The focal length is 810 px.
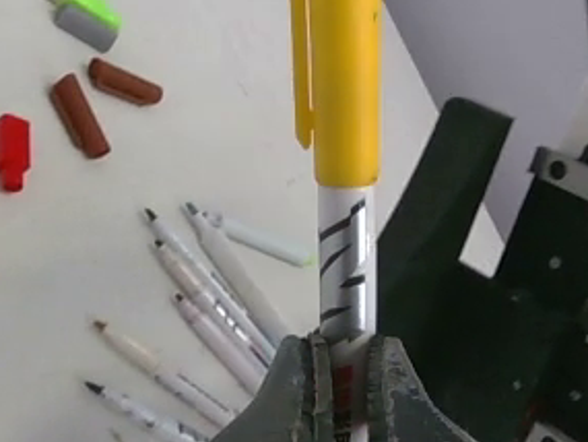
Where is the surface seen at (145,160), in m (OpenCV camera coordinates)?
(-0.076, -0.031, 0.427)

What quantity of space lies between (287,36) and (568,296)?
41.3 cm

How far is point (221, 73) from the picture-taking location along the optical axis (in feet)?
1.701

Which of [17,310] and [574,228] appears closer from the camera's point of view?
[574,228]

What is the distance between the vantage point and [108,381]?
0.343 m

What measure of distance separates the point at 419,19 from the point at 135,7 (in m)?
0.399

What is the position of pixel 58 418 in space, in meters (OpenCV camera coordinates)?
(-0.091, 0.077, 0.318)

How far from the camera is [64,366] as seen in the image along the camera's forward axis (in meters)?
0.332

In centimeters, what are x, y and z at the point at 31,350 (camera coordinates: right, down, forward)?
(-10.3, 5.1, 32.4)

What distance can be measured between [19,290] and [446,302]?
0.179m

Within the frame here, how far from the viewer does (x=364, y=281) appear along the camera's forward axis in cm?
14.0

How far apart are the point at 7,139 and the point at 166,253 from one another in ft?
0.294

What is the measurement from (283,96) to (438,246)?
0.340 metres

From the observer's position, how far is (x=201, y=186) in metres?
0.451

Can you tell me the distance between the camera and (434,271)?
9.44 inches

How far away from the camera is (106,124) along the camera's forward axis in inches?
16.46

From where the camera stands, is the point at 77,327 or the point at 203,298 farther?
the point at 203,298

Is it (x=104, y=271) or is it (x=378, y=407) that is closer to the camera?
(x=378, y=407)

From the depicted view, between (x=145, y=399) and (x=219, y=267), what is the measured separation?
0.093 metres

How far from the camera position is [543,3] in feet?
2.426

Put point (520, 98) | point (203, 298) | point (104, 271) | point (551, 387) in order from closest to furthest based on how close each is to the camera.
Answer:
point (551, 387)
point (104, 271)
point (203, 298)
point (520, 98)

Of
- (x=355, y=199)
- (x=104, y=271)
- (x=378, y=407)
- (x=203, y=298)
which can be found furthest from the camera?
(x=203, y=298)

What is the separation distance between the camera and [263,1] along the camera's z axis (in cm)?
60.4
